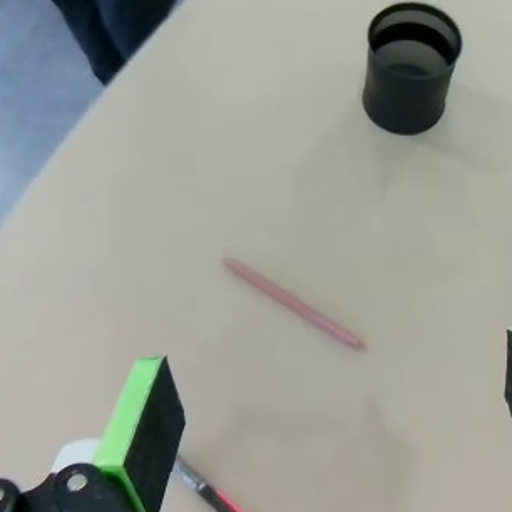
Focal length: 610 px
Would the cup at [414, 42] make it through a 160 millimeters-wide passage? Yes
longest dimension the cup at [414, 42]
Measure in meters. 0.126 meters
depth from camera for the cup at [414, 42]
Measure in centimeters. 55.7 centimeters
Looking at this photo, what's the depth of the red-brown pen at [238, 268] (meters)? 0.530 meters
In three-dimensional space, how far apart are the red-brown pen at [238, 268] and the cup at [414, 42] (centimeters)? 26.4 centimeters
